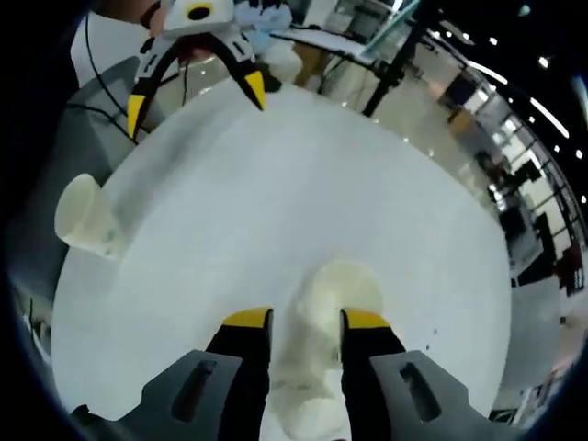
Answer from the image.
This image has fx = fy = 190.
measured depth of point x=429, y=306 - 26.3cm
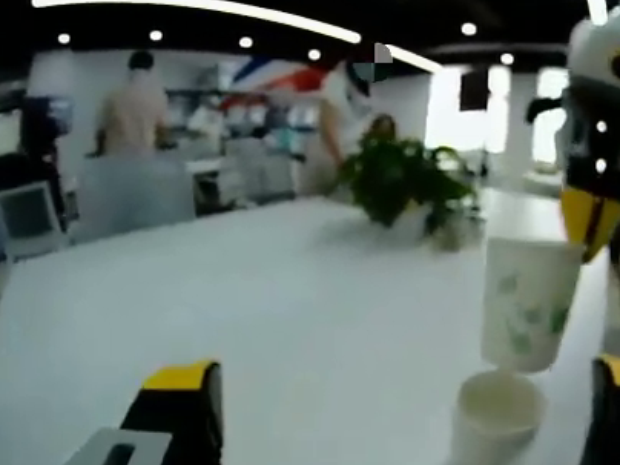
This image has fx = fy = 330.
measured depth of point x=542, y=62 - 355.6cm
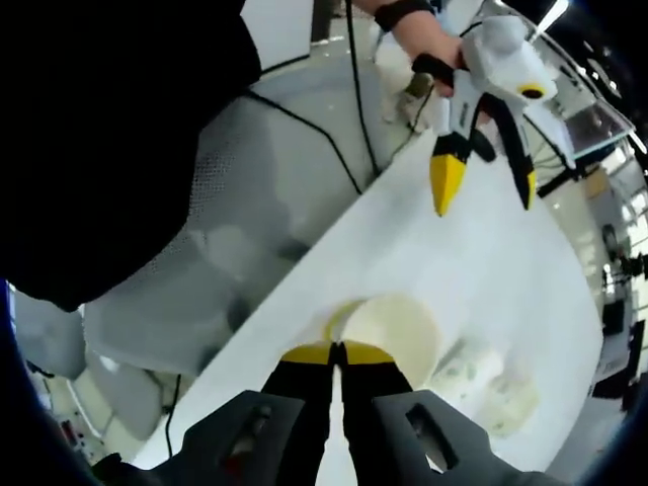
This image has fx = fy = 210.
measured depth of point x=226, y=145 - 16.3cm
